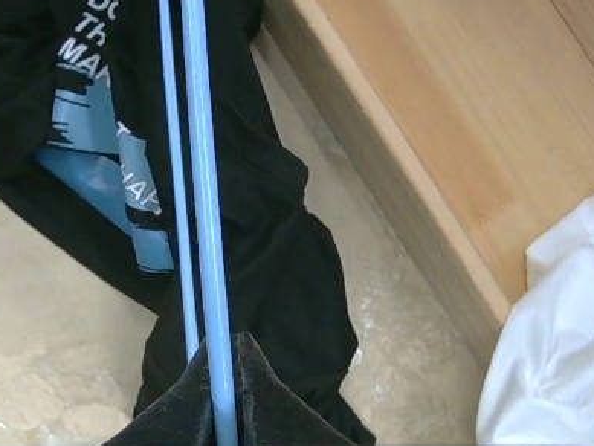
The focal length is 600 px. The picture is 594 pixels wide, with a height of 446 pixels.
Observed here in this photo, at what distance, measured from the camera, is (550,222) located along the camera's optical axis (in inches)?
18.77

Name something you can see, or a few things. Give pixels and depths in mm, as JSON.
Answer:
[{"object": "shirt", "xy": [261, 206], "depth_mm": 345}]

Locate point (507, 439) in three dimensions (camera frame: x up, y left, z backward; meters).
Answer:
(-0.129, -0.125, -0.361)

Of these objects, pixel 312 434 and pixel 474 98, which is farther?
pixel 474 98

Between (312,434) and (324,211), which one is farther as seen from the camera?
(324,211)

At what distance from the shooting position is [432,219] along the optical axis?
400 mm

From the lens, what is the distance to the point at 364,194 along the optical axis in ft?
1.466

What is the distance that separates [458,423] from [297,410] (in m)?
0.375

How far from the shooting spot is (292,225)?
0.352 meters

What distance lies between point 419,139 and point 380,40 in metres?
0.081

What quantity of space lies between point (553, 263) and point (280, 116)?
22.2 cm

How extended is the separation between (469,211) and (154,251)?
0.241 metres

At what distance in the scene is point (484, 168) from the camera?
472mm

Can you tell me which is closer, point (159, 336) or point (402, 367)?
point (159, 336)

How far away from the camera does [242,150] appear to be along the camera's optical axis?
0.350 meters

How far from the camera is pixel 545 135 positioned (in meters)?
0.492

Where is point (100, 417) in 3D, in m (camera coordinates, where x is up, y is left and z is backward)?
(-0.125, 0.126, -0.365)

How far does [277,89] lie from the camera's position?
0.446m
